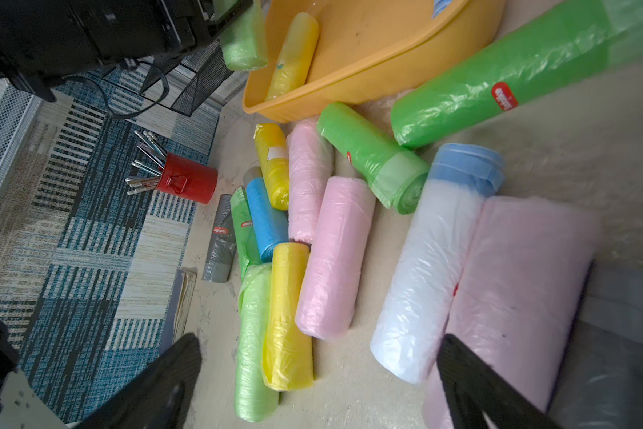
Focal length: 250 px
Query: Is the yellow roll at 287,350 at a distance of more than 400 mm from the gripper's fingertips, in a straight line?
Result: No
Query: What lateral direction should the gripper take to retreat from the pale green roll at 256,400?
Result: Right
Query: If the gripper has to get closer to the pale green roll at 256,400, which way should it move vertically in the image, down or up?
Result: Down
